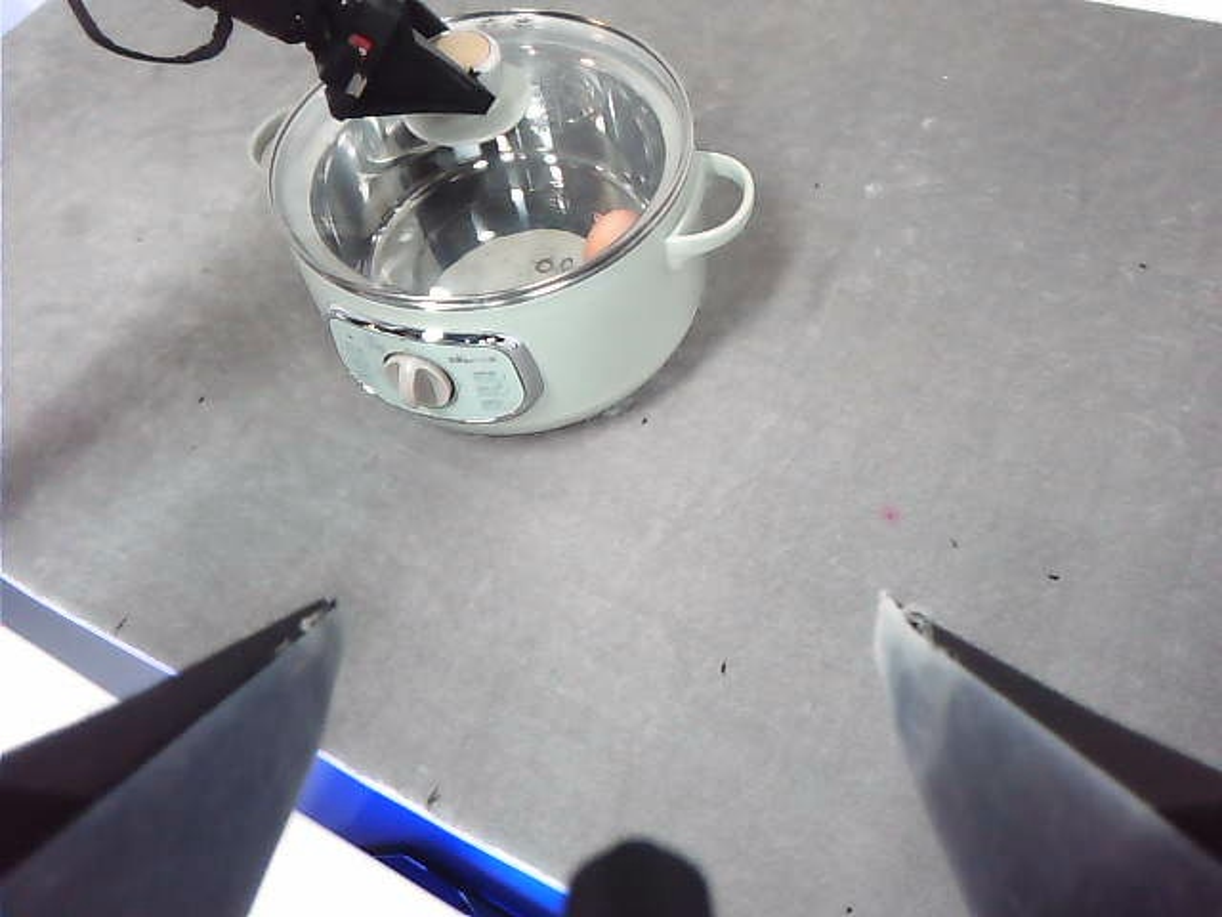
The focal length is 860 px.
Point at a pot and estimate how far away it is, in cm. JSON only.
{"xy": [575, 354], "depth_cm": 46.4}
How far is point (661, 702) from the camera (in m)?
0.447
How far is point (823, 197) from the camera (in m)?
0.620
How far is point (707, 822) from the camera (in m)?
0.415
